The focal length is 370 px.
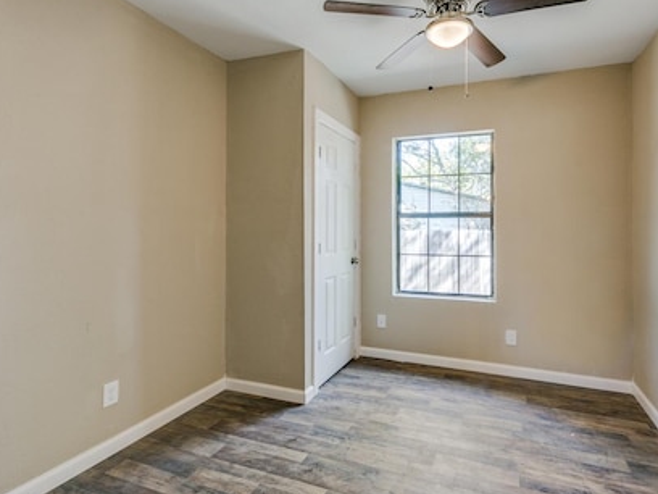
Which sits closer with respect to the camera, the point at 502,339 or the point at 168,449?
the point at 168,449

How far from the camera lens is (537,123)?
2841 millimetres

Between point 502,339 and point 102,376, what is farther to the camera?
point 502,339

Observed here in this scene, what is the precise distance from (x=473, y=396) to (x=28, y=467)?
8.43 ft

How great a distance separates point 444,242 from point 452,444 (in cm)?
176

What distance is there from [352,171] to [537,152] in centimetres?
163

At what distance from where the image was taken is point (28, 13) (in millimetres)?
1855

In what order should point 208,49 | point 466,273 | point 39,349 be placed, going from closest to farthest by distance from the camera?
point 39,349
point 208,49
point 466,273

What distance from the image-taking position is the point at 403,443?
2.21 m

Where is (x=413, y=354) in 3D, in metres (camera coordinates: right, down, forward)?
(0.83, 0.99, 3.44)

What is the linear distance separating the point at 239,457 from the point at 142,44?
8.11ft

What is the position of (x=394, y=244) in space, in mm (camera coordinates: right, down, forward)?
(666, -36, 3524)

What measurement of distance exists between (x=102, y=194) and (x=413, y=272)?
2521 mm

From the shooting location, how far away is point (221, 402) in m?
2.87

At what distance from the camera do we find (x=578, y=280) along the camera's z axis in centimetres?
277

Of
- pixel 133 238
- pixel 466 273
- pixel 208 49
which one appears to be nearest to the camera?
pixel 133 238

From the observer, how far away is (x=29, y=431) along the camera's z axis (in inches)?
77.4

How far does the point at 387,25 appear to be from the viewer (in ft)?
7.38

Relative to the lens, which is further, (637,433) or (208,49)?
(208,49)

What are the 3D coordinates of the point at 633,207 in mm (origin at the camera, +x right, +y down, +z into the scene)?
(2359, -308, 2550)

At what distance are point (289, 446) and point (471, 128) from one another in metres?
2.79

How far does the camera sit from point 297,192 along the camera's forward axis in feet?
8.99

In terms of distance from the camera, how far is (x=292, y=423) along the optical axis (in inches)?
98.8
